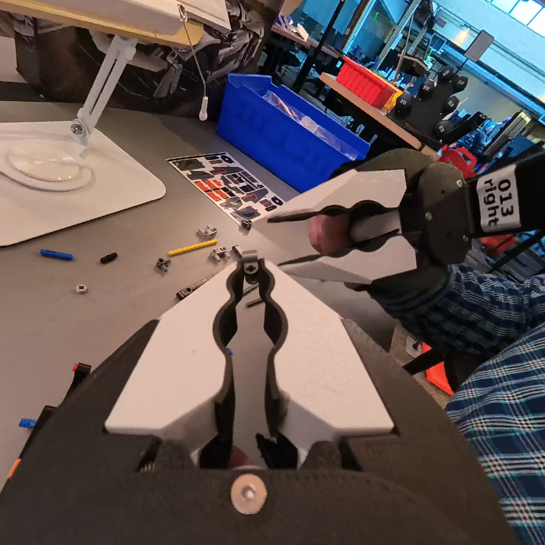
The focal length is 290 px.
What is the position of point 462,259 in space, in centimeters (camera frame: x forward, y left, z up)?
(22.6, -13.8, 0.8)

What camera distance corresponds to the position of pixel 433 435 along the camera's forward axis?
62 mm

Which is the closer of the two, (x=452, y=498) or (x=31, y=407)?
(x=452, y=498)

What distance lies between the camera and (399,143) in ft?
5.493

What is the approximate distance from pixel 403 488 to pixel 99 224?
1.074 feet

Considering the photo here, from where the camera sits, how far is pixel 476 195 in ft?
0.748

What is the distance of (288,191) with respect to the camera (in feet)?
1.897

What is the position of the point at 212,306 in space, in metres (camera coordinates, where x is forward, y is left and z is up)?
(0.099, 0.021, -0.013)

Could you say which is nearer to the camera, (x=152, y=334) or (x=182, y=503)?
(x=182, y=503)

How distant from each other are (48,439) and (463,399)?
0.887 ft

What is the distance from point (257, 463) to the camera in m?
0.208

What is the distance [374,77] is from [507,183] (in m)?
1.696

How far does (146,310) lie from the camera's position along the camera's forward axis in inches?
9.85

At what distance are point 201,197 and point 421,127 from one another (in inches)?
65.88

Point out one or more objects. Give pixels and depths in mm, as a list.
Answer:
- counter [18,322]: 192 mm

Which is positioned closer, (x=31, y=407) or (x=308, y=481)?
(x=308, y=481)

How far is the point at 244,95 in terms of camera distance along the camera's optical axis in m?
0.532

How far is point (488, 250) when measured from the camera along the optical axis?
4.090 m
